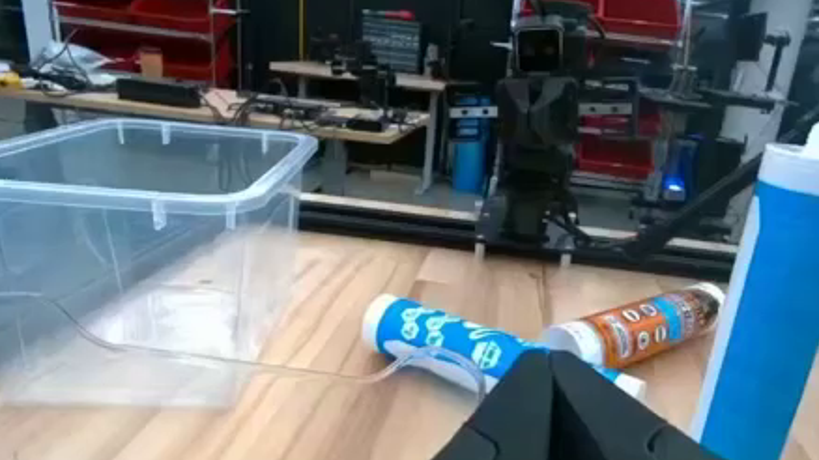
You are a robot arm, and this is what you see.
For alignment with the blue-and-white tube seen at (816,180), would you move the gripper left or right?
right

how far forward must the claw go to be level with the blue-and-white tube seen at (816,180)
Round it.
roughly 16 centimetres

